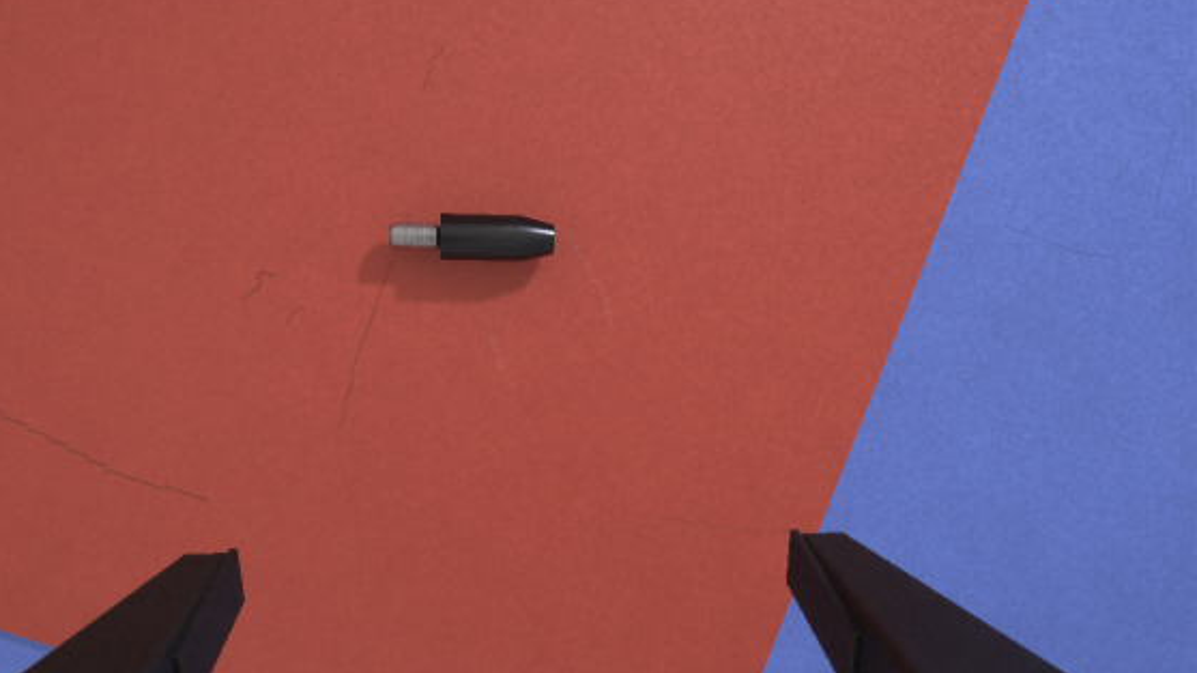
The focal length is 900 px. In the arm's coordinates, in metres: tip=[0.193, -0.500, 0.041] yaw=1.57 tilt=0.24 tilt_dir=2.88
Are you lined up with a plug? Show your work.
Plug: at (478, 237)
Going straight down, the gripper lands at: (481, 419)
Error right in the image ≈ 0.000 m
Error up in the image ≈ 0.040 m
Image right, in the arm's axes = (cos(yaw), sin(yaw)) = (cos(1.57), sin(1.57)) = (0.001, 1.000)
Image up, in the arm's axes = (-sin(yaw), cos(yaw)) = (-1.000, 0.001)
Move = error right · image right + error up · image up = 0.000 · (0.001, 1.000) + 0.040 · (-1.000, 0.001) = (-0.040, 0.000) m
Goal = tip + move = (0.193, -0.500) + (-0.040, 0.000) = (0.153, -0.500) m
Length of the move = √((-0.040)² + 0.000²) = 0.040 m
Lined up (within 0.02 m)? 0.040 ≥ 0.02, so no
